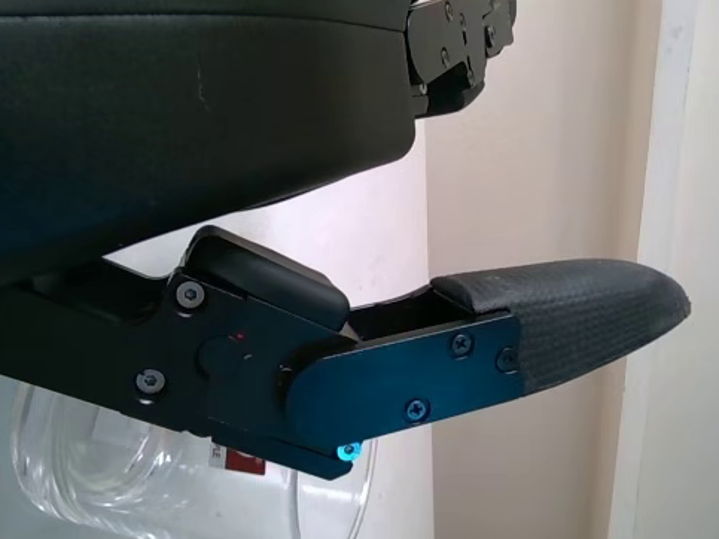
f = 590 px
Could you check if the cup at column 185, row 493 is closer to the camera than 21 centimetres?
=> Yes
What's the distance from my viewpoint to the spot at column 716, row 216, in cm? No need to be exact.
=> Roughly 65 centimetres.
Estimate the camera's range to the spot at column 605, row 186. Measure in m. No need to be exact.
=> Close to 0.64 metres.
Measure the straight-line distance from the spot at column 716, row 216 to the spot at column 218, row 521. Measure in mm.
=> My estimate is 677 millimetres.
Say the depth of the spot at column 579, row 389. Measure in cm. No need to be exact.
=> The camera is 76 centimetres from the spot at column 579, row 389.
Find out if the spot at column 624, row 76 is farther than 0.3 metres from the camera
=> Yes
